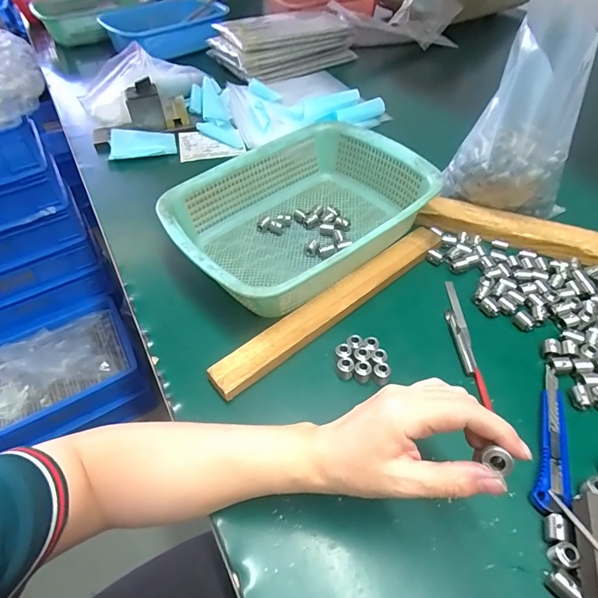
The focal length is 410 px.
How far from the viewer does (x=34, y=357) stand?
1061 mm

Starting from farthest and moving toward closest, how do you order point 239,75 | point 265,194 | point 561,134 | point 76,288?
point 76,288 > point 239,75 > point 265,194 > point 561,134

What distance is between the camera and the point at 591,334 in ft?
1.334

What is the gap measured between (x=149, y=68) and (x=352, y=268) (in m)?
0.550

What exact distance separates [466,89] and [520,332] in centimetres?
85.9

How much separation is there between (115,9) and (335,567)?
1.257 metres

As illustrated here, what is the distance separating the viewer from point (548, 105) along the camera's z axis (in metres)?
0.446

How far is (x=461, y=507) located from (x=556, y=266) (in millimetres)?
302

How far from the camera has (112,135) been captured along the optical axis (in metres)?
0.692

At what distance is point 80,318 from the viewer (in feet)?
3.797

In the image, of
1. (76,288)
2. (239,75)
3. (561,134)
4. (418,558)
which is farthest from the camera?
(76,288)

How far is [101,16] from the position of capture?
98.1 cm

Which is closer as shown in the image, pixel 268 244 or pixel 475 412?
pixel 475 412

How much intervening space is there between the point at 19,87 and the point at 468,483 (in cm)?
108.1

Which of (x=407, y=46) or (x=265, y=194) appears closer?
(x=265, y=194)

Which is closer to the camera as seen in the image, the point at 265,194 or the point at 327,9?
the point at 265,194

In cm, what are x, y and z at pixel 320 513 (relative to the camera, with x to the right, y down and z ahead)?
(1.7, 16.8, 31.7)

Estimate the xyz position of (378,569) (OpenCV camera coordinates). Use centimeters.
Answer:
(5.7, 19.5, 29.2)

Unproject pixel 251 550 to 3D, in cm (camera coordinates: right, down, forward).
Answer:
(-3.5, 18.8, 30.3)

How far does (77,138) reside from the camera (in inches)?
29.09

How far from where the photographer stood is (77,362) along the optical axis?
1.039 m

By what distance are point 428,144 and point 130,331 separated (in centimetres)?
98.3

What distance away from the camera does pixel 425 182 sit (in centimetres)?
48.6
